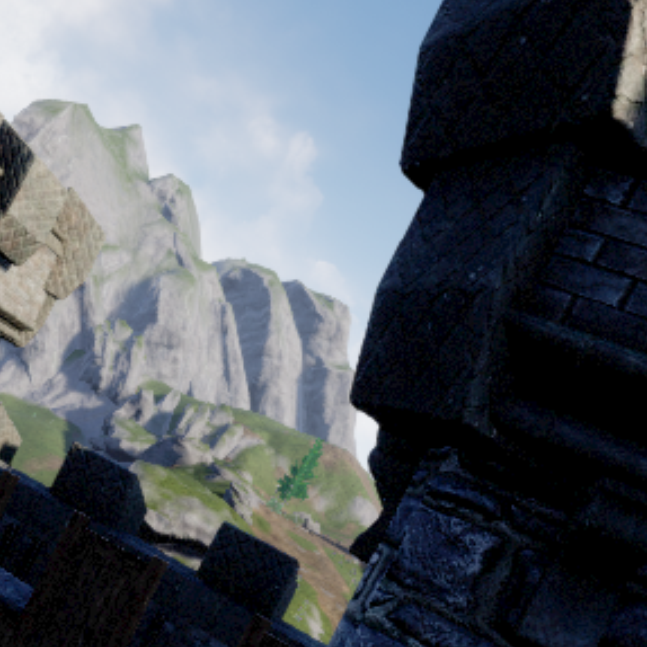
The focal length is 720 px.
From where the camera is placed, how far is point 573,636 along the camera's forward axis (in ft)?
11.3

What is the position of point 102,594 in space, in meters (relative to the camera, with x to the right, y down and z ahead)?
(-2.10, 2.59, 6.35)

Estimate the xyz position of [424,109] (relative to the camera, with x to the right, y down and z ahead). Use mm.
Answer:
(508, -1149, 4587)

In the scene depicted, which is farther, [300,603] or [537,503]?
[300,603]

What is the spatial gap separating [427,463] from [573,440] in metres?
0.95

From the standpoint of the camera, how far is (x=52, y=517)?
416 inches

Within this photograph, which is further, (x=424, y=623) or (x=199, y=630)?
(x=199, y=630)

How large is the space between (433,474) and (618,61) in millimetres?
2039

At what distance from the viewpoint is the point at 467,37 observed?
4405 millimetres

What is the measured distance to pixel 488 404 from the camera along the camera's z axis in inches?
143

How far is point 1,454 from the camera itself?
1250 cm

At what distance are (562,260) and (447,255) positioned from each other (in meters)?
0.53

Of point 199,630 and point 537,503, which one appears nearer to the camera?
point 537,503

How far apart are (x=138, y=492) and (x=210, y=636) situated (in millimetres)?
2939

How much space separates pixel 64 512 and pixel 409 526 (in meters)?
8.21

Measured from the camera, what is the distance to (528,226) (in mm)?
3713

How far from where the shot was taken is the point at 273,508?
72902 millimetres

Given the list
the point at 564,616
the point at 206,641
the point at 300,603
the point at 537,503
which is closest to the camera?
the point at 564,616

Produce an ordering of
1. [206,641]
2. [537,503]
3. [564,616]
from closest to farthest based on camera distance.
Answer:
[564,616]
[537,503]
[206,641]

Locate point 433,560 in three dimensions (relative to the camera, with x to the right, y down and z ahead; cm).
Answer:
(57, 127, 384)

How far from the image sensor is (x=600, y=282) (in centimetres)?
372

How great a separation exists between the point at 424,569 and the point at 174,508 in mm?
51133

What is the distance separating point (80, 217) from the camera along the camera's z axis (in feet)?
52.7
